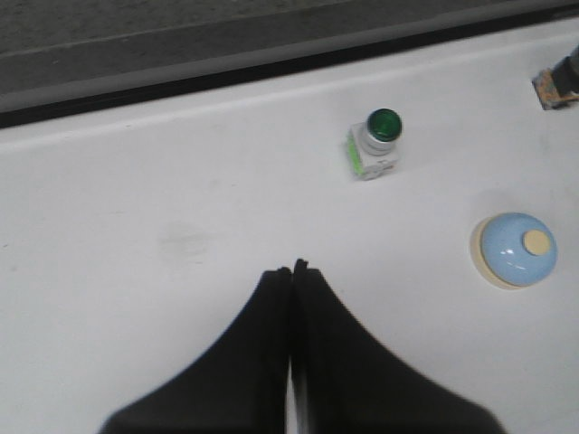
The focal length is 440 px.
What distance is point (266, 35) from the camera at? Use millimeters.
331
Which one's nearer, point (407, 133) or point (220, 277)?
point (220, 277)
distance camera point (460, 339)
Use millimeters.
353
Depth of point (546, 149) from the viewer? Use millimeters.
410
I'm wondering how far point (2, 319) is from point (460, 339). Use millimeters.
347
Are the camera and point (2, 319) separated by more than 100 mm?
yes
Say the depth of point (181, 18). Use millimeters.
304
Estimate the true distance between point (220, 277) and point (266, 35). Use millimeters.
188
